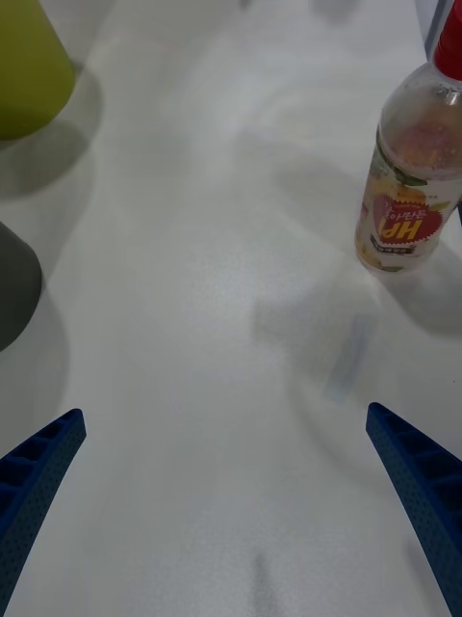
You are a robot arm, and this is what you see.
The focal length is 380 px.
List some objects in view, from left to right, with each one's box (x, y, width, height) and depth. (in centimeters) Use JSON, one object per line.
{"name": "yellow-green cup", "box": [0, 0, 74, 139], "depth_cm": 44.3}
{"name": "plastic bottle", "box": [355, 0, 107, 273], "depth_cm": 21.9}

